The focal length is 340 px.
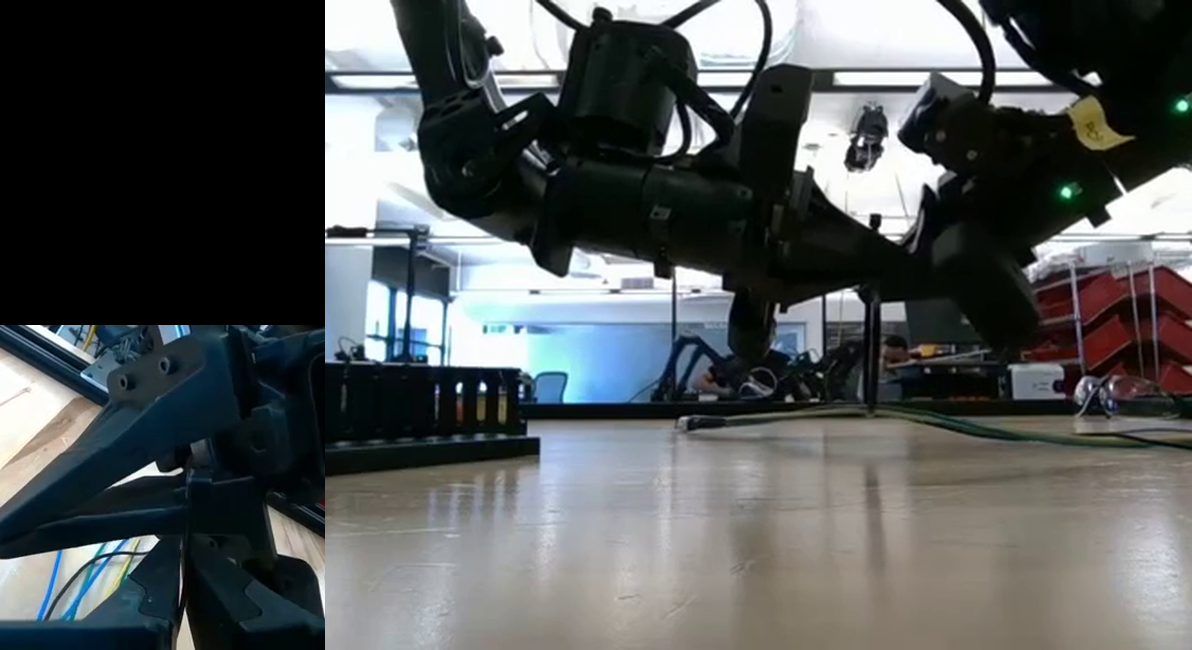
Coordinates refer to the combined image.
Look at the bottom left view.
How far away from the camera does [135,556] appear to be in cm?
26.5

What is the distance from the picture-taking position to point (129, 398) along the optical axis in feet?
0.37

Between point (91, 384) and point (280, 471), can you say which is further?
point (91, 384)

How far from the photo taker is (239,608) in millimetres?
62

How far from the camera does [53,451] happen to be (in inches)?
12.21

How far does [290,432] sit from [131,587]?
2.95 inches

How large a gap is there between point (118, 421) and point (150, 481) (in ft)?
0.09

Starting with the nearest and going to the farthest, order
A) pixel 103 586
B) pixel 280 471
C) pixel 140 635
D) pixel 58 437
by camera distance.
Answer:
pixel 140 635 → pixel 280 471 → pixel 103 586 → pixel 58 437

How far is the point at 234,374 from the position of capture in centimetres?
10.4

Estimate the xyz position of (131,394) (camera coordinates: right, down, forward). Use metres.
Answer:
(-0.010, -0.031, 0.115)

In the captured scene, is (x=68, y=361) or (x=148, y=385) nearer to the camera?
(x=148, y=385)

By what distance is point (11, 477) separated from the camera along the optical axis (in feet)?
0.83

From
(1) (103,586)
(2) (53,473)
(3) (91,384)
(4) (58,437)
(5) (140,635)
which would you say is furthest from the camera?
(3) (91,384)

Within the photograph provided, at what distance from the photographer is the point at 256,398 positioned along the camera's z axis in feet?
0.37

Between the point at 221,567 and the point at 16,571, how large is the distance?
156mm

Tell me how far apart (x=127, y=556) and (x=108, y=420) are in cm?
16.9

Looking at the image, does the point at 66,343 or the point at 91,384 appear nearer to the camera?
the point at 91,384

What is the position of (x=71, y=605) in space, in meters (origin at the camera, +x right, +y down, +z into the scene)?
(-0.054, 0.070, 0.201)

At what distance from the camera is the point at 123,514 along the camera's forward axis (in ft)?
0.33

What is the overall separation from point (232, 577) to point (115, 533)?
0.04 m

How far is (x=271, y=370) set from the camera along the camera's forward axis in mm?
115

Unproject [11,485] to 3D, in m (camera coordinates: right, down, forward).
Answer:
(-0.111, -0.002, 0.247)
